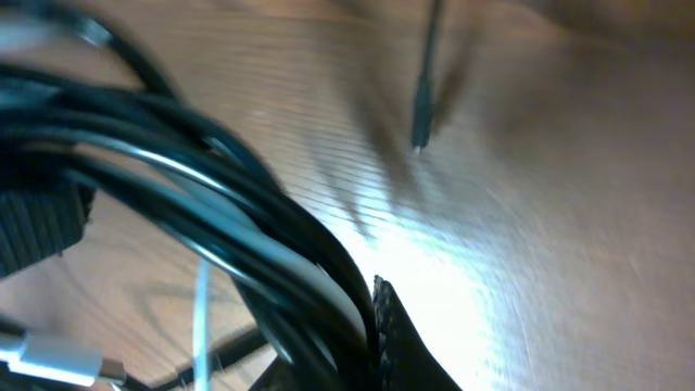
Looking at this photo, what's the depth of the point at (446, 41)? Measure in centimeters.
15.4
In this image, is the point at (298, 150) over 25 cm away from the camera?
no
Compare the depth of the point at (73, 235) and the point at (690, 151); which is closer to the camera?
point at (73, 235)
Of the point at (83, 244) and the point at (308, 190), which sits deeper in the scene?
point at (83, 244)
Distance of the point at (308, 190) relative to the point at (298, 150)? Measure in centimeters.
2.3
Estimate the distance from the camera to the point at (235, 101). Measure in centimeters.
20.6
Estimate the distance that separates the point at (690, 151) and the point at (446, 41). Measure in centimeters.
10.0
